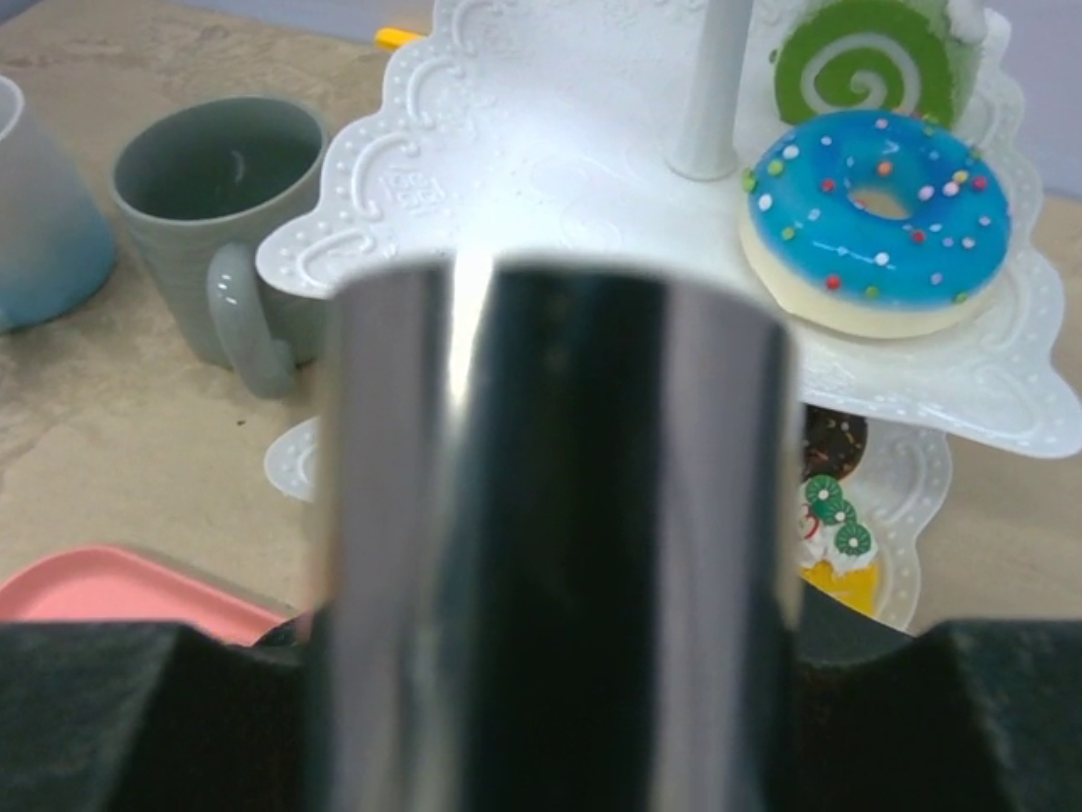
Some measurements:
- To keep a tool well away from the blue donut, on which side of the grey mug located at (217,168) should it wait, left or right in the image? Return JSON.
- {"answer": "left"}
- If someone behind the camera can't find the grey mug, should I say check to the left or right of the blue donut? Return JSON.
- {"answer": "left"}
